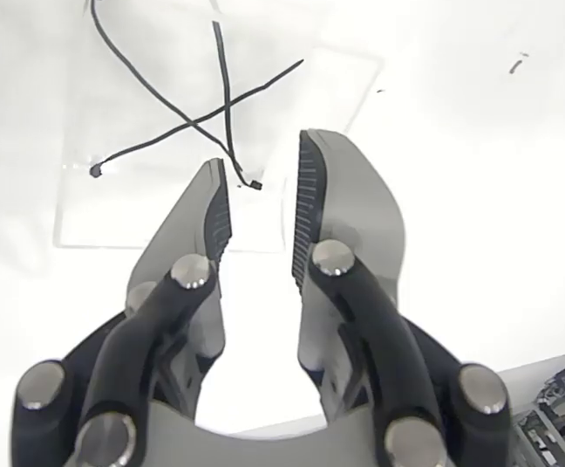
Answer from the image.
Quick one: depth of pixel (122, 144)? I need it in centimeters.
roughly 16.7 centimeters
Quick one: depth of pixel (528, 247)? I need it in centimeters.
roughly 35.5 centimeters
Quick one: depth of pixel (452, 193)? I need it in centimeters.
roughly 26.8 centimeters
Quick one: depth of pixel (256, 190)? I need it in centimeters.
roughly 21.2 centimeters
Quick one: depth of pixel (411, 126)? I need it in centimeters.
roughly 21.2 centimeters
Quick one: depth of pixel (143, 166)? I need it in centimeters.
roughly 17.9 centimeters
